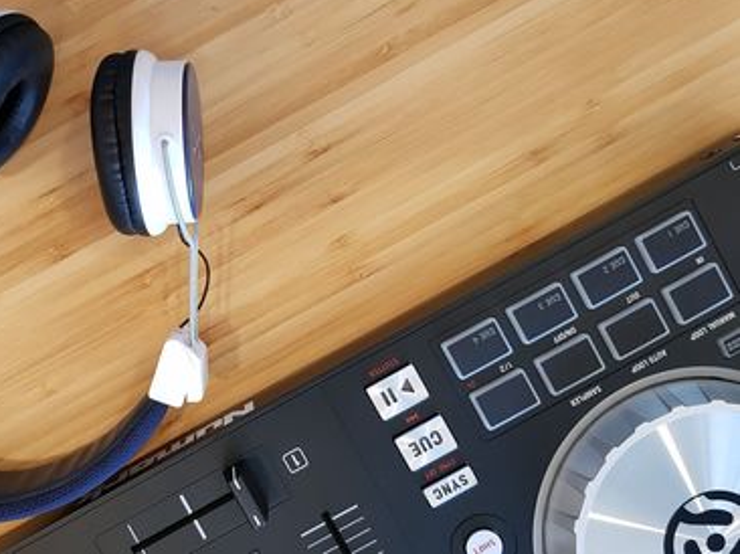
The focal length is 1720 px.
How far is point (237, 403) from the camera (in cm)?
68.1
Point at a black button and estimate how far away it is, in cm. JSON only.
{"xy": [569, 364], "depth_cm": 65.3}
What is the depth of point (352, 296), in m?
0.67
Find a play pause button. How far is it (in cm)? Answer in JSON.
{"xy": [397, 393], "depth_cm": 65.6}
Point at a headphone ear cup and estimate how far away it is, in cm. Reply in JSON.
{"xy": [116, 142], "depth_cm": 60.5}
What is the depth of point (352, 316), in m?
0.67
